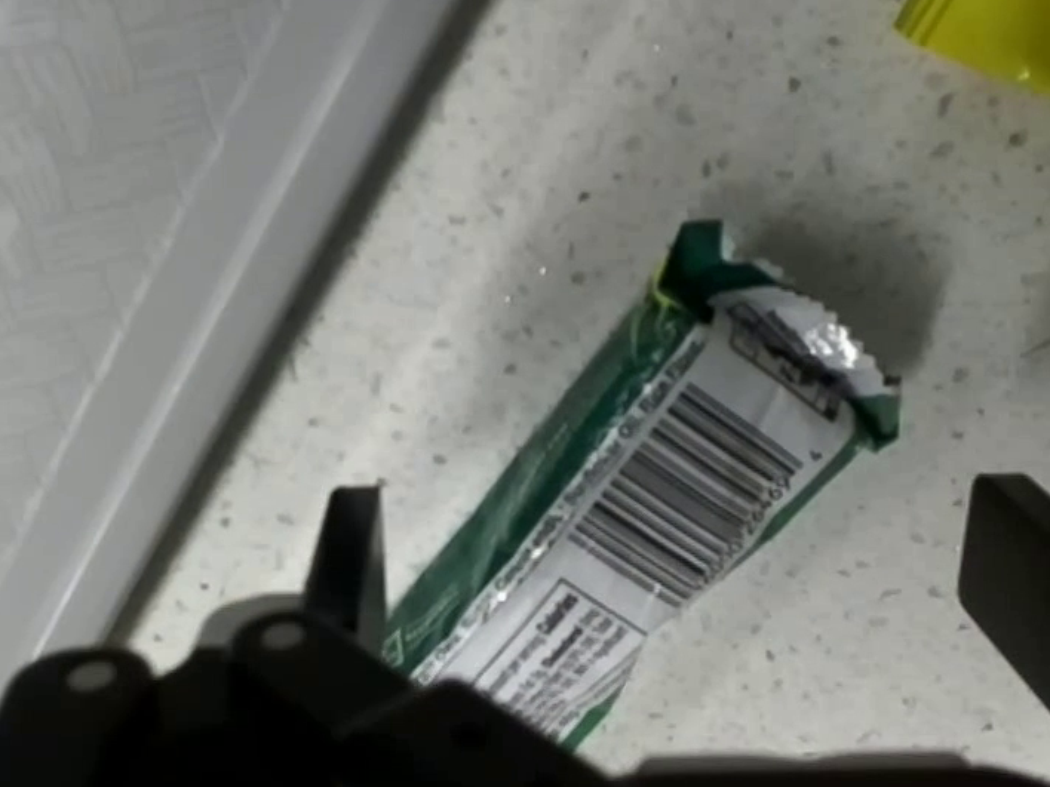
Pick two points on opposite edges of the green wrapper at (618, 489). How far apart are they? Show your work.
Real size: about 3.9 cm
Edge pixels: (538, 430), (727, 571)
Size in pixels = sqrt((727 - 538)^2 + (571 - 430)^2) = 236 px
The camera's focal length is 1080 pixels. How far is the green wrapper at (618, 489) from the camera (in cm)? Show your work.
Depth = focal length * real size / size in pixels = 1080 * 3.9 / 236 = 17.8 cm
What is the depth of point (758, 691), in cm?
22.2
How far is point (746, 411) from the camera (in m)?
0.17
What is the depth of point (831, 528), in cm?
20.7
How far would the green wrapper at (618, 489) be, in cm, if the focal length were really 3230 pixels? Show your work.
Depth = focal length * real size / size in pixels = 3230 * 3.9 / 236 = 53.4 cm
